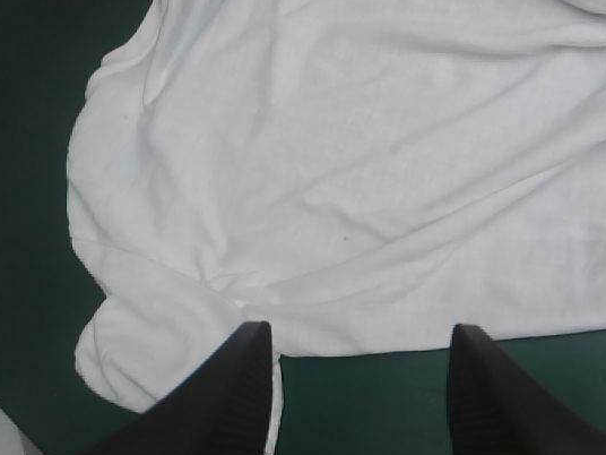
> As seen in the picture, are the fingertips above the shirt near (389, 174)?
No
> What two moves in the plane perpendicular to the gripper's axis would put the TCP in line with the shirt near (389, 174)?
Right: 2.0 cm; down: 2.5 cm
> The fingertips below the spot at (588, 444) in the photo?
No
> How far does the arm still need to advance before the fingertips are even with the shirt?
22.8 cm
